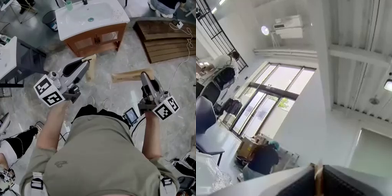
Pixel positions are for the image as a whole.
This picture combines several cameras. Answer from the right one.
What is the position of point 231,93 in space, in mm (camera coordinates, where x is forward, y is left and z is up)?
(5516, 3425, 321)

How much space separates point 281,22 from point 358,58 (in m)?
4.363

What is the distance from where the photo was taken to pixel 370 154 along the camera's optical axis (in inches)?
80.88

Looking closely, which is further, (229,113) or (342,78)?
(229,113)

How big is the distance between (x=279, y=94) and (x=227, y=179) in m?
4.171

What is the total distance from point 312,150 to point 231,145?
9.924 feet

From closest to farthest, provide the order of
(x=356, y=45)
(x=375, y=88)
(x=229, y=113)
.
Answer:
(x=356, y=45), (x=375, y=88), (x=229, y=113)

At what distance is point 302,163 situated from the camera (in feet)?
8.025

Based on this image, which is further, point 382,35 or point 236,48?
point 236,48

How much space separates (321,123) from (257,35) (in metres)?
6.483

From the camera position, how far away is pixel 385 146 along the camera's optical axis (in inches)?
79.22

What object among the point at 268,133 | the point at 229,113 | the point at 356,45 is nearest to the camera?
the point at 356,45

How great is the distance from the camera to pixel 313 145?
8.713 ft

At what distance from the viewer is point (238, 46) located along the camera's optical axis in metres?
5.754

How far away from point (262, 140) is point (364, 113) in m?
3.064

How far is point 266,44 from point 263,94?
3.569 metres

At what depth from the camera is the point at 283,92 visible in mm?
4574

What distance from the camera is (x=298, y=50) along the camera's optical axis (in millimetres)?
5004

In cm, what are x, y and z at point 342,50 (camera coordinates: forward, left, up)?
(151.0, -73.6, 79.3)

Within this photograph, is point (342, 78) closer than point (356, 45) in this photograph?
No

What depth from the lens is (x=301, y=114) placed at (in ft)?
11.155

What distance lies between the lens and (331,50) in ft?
5.207

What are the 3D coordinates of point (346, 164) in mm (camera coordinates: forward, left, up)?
(2065, -1293, -1677)
